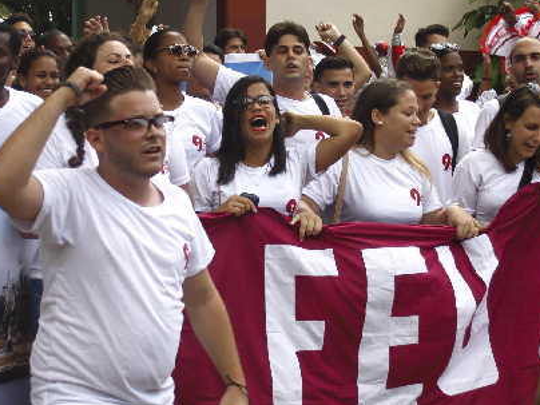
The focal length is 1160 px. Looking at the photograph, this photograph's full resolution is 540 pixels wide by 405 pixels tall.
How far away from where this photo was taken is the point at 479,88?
12.2 m

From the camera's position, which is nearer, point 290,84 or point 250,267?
point 250,267

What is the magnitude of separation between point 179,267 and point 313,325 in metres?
1.85

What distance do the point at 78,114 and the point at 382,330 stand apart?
72.8 inches

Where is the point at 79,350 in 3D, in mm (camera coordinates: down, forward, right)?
(440, 3426, -565)

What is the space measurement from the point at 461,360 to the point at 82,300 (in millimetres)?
2752

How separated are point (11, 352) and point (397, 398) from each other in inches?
78.8

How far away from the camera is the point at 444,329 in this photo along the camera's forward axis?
18.5 ft

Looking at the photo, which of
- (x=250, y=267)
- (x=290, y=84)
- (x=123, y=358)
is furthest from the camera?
(x=290, y=84)

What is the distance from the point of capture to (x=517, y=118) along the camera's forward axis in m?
5.68

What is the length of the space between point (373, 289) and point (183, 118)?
1.36 meters

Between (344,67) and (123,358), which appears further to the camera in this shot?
(344,67)

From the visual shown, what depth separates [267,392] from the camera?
5.24m

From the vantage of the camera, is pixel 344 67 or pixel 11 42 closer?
pixel 11 42

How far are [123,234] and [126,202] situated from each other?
11cm

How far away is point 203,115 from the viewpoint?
6086 millimetres

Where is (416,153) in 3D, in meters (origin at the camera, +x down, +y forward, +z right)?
(-0.27, 6.43, 0.81)

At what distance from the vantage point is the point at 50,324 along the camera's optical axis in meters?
3.51

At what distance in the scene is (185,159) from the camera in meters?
5.53

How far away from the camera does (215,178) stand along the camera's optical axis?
5467 mm

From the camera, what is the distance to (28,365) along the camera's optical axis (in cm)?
445

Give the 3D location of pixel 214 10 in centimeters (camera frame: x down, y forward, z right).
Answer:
(-223, 1350, -64)

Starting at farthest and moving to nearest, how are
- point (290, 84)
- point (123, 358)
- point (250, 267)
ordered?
point (290, 84)
point (250, 267)
point (123, 358)
